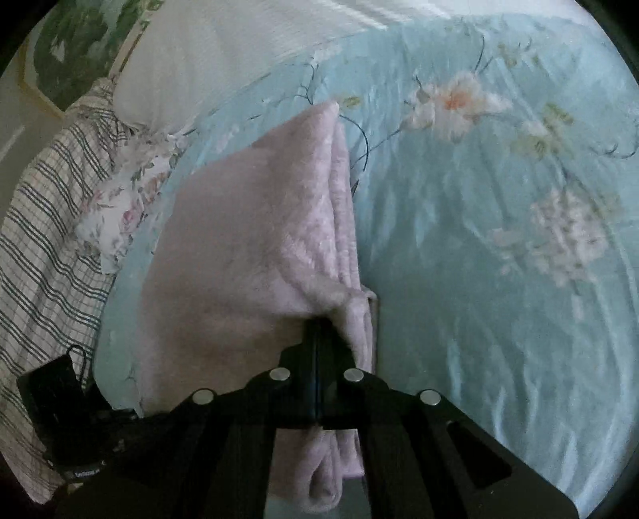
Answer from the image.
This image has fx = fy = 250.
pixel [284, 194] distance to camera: 15 centimeters.
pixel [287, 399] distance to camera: 7 centimeters.
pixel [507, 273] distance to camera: 9 centimeters.
